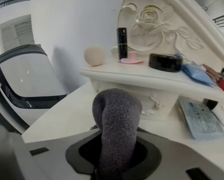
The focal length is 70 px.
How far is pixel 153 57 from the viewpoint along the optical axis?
8.0 cm

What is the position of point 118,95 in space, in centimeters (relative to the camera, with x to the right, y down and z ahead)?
(0.8, 0.6, 7.7)

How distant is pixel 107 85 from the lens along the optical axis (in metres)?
0.113

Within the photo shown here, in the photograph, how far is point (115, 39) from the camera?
0.703 ft

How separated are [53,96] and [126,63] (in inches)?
16.57

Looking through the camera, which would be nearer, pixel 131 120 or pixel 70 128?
pixel 131 120

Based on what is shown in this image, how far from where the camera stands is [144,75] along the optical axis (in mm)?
69

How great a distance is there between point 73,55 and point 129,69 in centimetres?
41.0

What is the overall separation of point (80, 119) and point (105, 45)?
265 millimetres

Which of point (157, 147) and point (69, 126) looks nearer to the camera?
point (157, 147)

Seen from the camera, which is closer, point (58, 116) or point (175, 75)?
point (175, 75)

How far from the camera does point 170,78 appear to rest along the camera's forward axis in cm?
5.9

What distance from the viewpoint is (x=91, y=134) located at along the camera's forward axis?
7.6 cm

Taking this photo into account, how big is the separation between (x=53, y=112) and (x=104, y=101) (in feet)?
0.627

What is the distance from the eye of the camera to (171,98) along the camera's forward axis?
7.5 cm

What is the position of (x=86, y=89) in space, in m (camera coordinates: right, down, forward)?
(-0.095, -0.002, 0.251)

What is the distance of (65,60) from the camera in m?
0.430

